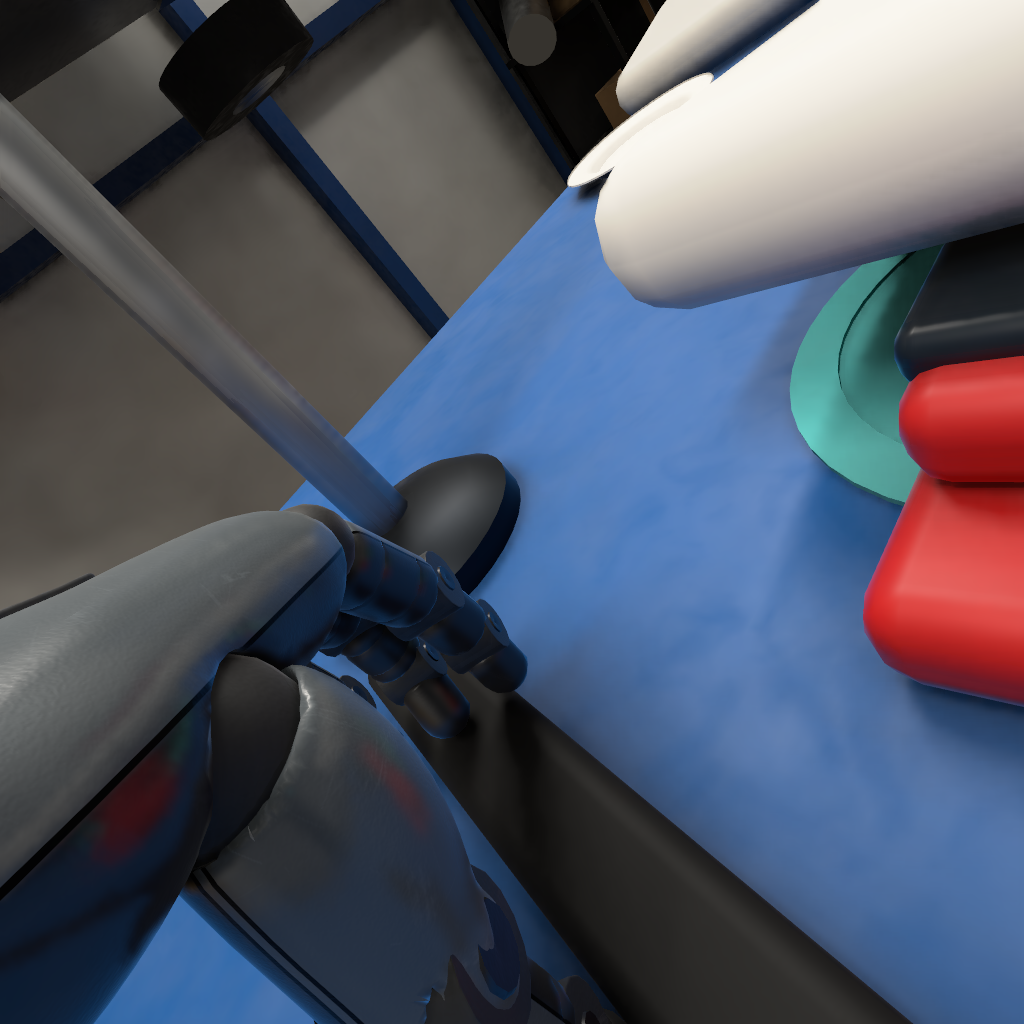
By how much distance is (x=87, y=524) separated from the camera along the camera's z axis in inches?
88.52

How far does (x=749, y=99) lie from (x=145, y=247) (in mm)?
219

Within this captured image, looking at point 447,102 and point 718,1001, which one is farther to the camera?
point 447,102

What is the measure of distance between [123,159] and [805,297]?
266.2 cm

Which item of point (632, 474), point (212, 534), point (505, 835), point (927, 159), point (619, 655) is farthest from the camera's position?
point (632, 474)

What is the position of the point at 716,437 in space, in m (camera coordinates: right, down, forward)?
(0.079, -0.029, 0.263)

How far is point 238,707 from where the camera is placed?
0.079 meters

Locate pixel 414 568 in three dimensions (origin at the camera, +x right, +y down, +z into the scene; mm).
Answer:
(-23, 13, 160)

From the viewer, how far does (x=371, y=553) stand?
144 mm

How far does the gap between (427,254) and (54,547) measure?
1818 mm

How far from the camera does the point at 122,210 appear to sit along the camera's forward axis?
7.463ft

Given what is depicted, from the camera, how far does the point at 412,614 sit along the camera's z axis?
163mm

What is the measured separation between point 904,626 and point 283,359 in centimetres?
271.5

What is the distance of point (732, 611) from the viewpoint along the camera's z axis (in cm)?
20.0

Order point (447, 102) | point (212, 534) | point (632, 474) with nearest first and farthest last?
point (212, 534), point (632, 474), point (447, 102)

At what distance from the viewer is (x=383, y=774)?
0.280 feet

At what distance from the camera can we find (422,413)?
510 millimetres

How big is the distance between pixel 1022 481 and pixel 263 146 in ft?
9.636

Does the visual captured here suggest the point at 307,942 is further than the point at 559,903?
No

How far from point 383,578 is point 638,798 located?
0.079 m

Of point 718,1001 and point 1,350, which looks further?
point 1,350

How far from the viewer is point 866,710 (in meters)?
0.156

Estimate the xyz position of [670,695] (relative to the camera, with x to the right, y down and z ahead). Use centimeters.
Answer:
(4.5, 5.2, 19.3)
